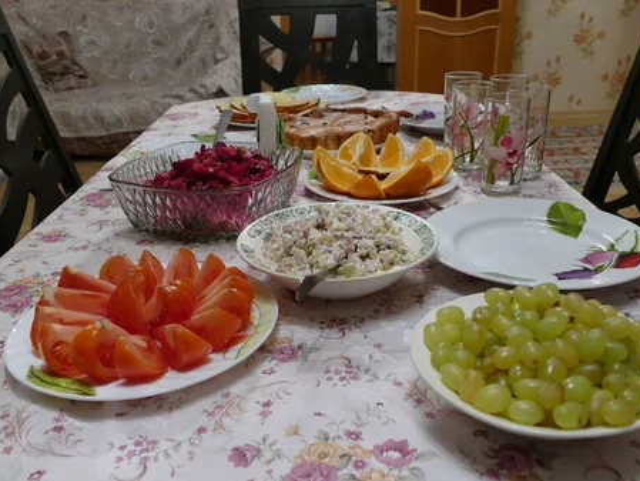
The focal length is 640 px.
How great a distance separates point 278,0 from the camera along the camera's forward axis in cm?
195

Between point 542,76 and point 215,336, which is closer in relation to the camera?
point 215,336

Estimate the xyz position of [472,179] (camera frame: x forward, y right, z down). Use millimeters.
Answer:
(1164, 278, -112)

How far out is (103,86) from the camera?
4.19m

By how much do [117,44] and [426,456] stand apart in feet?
13.5

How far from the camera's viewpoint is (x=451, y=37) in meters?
4.10

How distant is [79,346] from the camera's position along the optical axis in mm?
559

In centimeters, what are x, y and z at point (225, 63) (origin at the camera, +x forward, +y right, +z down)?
(391, -57, -107)

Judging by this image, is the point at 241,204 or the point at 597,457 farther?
the point at 241,204

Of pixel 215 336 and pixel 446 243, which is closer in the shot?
pixel 215 336

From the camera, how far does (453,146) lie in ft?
4.05

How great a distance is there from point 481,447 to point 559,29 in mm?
4290

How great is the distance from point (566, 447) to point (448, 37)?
3.94 m

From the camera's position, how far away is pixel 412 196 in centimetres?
104

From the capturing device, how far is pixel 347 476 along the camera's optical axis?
19.2 inches

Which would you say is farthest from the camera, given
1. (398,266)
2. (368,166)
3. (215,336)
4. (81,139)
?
(81,139)

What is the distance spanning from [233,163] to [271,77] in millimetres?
1128

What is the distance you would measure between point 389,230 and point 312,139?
53 cm

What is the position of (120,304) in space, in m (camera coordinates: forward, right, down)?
(0.61, -0.19, 0.06)

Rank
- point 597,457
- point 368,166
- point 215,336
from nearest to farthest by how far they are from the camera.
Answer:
point 597,457 → point 215,336 → point 368,166

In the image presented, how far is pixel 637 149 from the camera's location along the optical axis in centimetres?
130

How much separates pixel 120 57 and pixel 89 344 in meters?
3.95

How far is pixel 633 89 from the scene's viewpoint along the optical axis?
4.40 feet
